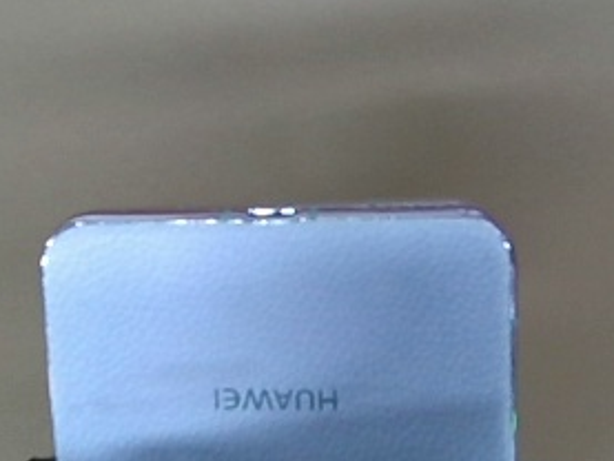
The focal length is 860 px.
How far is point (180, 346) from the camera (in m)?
0.134
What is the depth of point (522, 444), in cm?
47.9
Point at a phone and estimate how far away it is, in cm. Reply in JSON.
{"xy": [284, 380], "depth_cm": 13.4}
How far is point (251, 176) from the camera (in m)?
0.439
